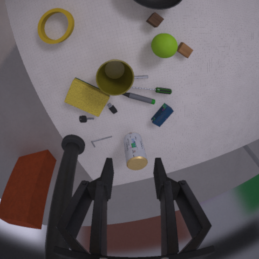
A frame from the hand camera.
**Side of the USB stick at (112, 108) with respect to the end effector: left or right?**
From what I can see, left.

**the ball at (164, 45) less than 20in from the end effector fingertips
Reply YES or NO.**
YES.

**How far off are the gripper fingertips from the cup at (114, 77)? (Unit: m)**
It's 0.287m.

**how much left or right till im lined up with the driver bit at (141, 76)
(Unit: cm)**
Around 2.1cm right.

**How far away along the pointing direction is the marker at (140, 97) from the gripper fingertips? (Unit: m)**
Around 0.282m to go.

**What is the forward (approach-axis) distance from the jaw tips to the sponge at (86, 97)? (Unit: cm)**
Roughly 24.8cm ahead of the tips.

